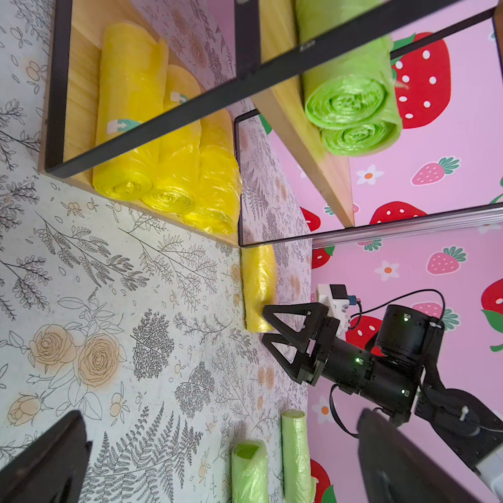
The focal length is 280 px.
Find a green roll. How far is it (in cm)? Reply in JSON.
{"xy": [250, 453], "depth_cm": 36.7}
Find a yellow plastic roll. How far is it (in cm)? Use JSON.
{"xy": [132, 55], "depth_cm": 22.4}
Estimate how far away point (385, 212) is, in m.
0.788
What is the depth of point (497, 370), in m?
0.577
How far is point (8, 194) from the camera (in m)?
0.187
